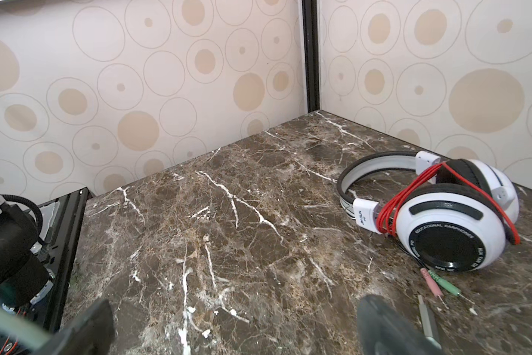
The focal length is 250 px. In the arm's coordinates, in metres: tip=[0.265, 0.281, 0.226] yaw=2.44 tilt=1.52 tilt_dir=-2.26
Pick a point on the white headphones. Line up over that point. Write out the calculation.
White headphones: at (455, 217)
Going straight down, the gripper lands: below the image
Error right in the image: about 0.215 m
Error up in the image: about 0.145 m
Image right, in the arm's axes = (cos(yaw), sin(yaw)) = (cos(2.44), sin(2.44)) = (-0.764, 0.645)
Image up, in the arm's axes = (-sin(yaw), cos(yaw)) = (-0.645, -0.764)
Move = error right * image right + error up * image up = 0.215 * (-0.764, 0.645) + 0.145 * (-0.645, -0.764) = (-0.258, 0.028) m
New position = tip + move = (0.265, 0.281) + (-0.258, 0.028) = (0.007, 0.309) m
Length of the move = sqrt((-0.258)^2 + 0.028^2) = 0.260 m
Lined up to begin with (within 0.02 m)? 0.260 >= 0.02, so no
